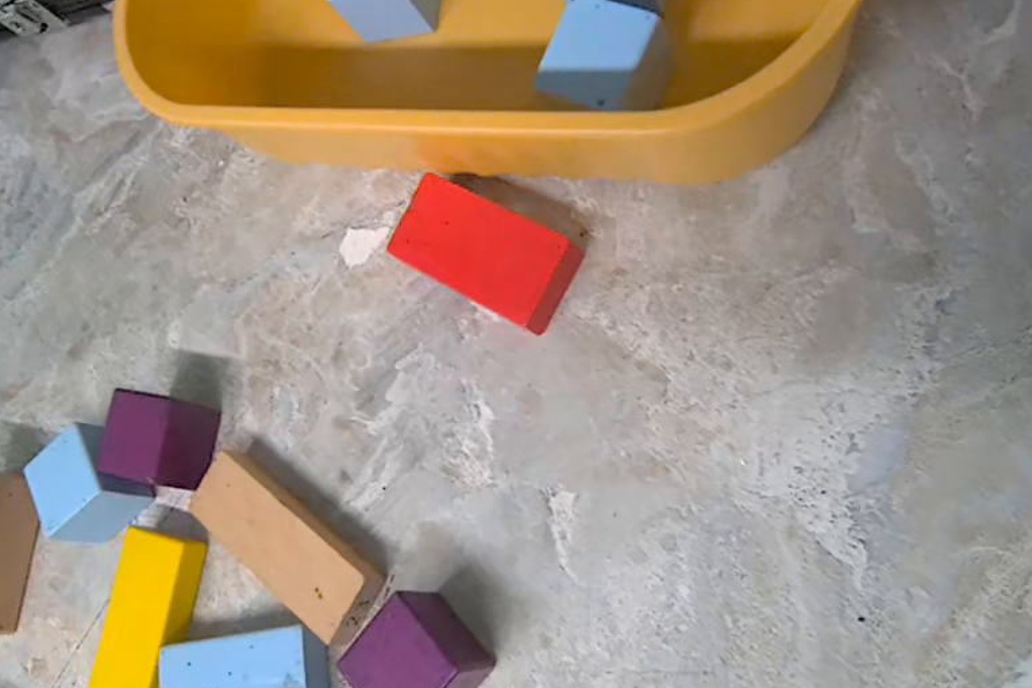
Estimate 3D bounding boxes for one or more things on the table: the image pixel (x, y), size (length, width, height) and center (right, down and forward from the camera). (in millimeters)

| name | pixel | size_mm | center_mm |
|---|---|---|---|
| purple wooden cube | [147, 438] | [28, 28, 29] | [-128, 34, 320] |

